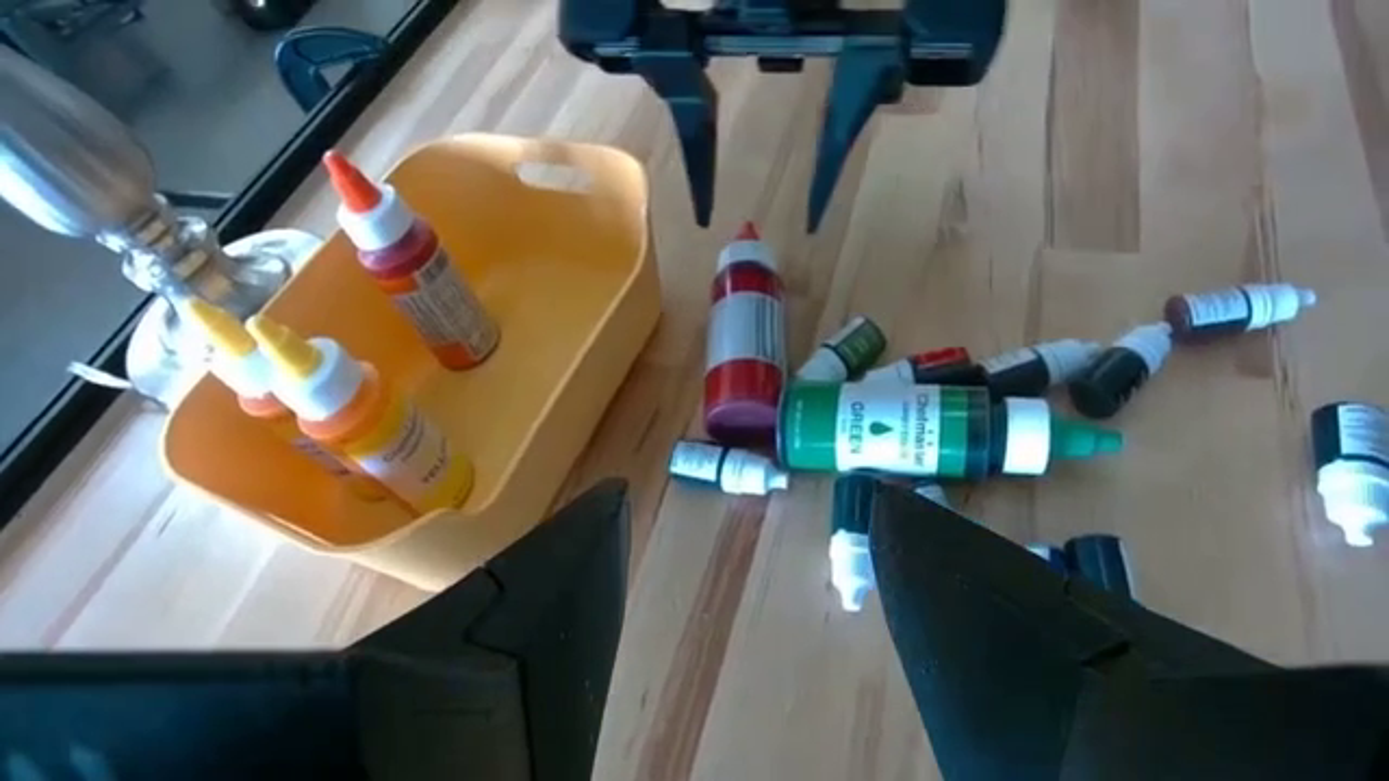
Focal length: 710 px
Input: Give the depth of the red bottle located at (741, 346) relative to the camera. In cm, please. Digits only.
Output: 29.9
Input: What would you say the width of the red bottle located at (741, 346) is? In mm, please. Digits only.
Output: 34
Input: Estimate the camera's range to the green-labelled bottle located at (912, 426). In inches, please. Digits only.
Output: 10.3
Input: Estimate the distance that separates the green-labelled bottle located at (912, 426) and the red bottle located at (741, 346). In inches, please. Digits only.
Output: 3.1
